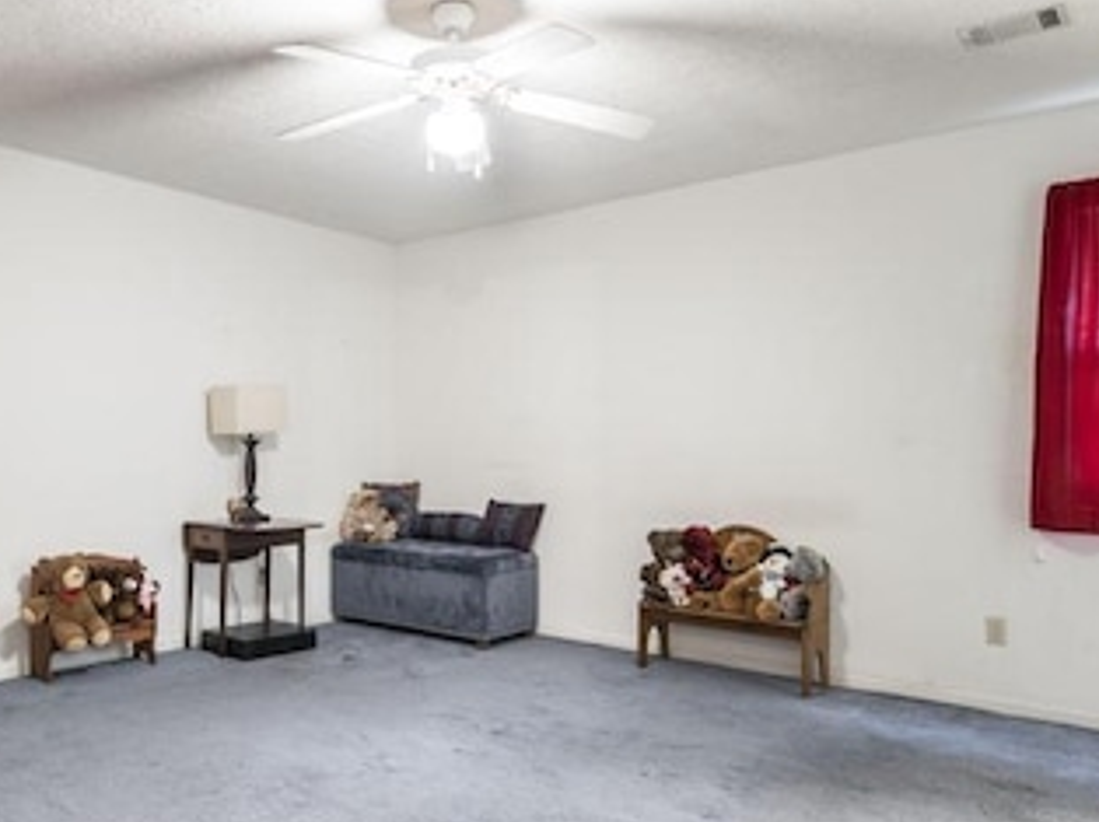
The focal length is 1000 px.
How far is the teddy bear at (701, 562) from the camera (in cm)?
494.1
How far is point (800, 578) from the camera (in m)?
4.617
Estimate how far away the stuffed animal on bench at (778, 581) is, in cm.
463.7
